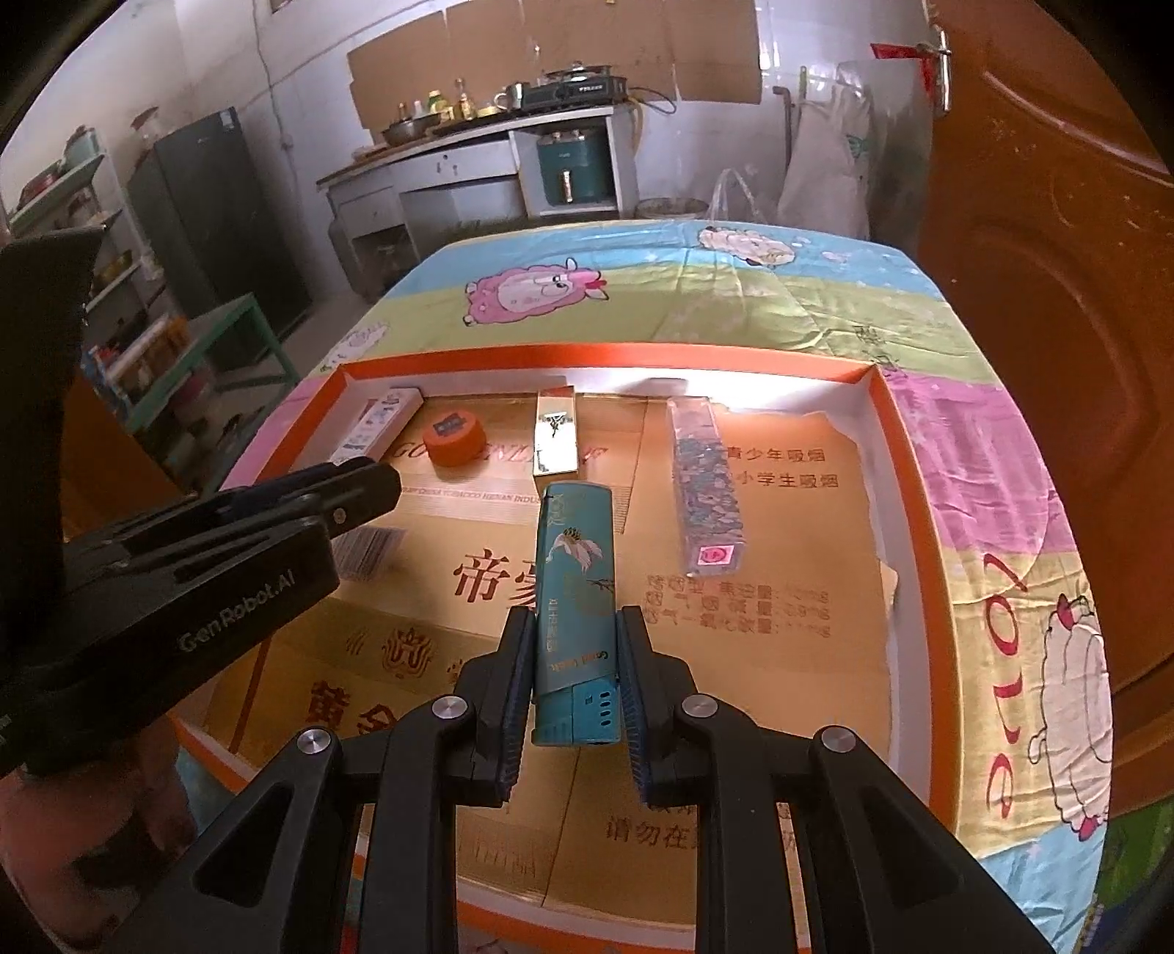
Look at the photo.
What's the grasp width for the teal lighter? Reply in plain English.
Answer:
A gripper closing on the teal lighter needs an opening of about 0.8 inches.
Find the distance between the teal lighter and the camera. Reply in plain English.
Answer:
Relative to the camera, the teal lighter sits at a depth of 4.7 inches.
